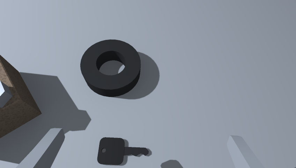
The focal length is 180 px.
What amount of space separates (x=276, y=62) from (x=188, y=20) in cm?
13.0

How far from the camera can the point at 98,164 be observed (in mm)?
164

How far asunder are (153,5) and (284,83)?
206 millimetres

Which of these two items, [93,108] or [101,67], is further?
[101,67]

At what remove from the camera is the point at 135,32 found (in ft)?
0.788

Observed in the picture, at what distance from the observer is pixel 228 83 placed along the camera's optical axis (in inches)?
8.48

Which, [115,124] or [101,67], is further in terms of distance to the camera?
[101,67]

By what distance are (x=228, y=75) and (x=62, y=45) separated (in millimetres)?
211

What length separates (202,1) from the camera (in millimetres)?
280

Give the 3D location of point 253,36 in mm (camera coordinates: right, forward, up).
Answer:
(152, 254, 68)

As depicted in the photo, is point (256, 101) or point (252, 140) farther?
point (256, 101)

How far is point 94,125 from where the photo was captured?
0.590ft

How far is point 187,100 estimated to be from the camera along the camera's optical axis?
200 millimetres

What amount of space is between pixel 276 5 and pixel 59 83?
349mm

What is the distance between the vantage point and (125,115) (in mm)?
187

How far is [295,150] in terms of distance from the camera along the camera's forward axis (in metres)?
0.184

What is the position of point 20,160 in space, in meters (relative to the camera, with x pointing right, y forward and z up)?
(-0.116, 0.160, -0.069)
